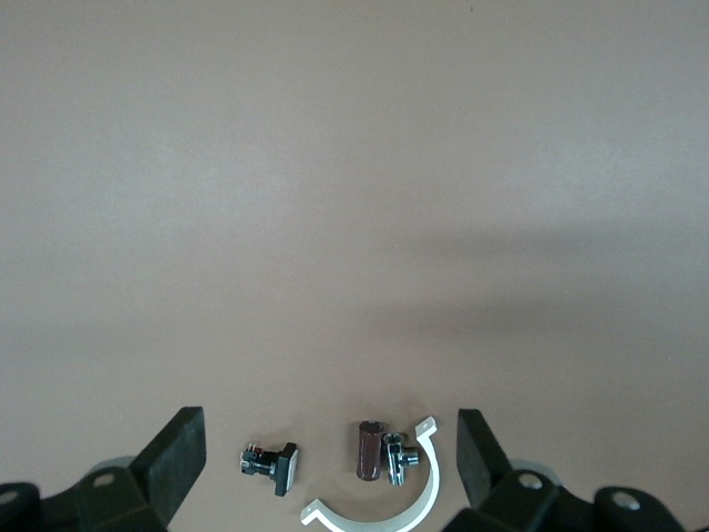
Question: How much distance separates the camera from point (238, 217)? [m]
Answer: Around 0.477 m.

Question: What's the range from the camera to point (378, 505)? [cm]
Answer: Point (378, 505) sits about 52.8 cm away.

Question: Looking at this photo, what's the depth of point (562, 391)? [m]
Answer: I'd say 0.511 m.

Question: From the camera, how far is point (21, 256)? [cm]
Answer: Depth: 47.8 cm.

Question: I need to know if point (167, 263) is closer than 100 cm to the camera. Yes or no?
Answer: yes

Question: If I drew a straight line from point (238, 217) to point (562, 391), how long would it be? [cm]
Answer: Just about 43.0 cm.

